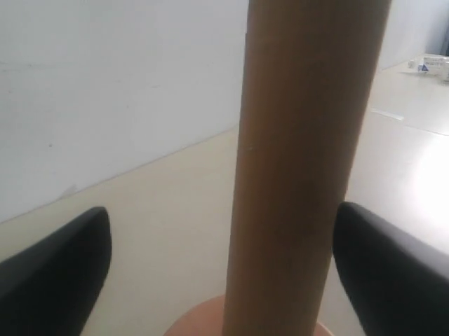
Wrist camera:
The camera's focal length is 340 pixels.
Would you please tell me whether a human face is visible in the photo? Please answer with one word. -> No
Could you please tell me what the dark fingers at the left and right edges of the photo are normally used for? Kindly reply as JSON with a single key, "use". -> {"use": "gripping and holding objects"}
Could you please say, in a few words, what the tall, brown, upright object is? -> A brown tube
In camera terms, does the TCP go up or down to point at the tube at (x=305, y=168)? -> up
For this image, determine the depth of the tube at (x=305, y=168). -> ~5.0 inches
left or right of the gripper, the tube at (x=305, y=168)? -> right
